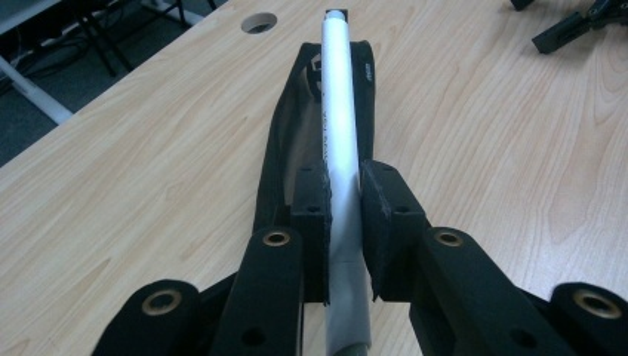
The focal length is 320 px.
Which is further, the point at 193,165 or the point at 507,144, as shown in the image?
the point at 193,165

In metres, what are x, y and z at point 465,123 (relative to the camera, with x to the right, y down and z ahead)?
(0.138, -0.050, 0.292)

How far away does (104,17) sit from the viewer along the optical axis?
1726 millimetres

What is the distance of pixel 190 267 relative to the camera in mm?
248

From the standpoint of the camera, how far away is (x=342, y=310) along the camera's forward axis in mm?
88

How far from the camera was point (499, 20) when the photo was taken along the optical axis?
370 millimetres

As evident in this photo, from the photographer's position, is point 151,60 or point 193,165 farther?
point 151,60

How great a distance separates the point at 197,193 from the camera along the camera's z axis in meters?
0.29

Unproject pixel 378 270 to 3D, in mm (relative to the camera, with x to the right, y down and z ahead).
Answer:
(17, 24, 83)

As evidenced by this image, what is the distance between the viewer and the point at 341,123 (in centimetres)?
13.0

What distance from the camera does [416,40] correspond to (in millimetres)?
367

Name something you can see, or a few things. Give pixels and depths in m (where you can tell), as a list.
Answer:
- white pen (341, 126): 0.128 m
- black case (286, 149)

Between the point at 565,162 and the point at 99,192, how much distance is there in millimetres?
408

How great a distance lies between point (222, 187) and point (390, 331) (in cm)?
17.7

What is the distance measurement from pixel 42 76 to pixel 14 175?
1645 millimetres

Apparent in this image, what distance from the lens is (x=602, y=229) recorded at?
0.23m

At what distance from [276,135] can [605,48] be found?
1.155 feet
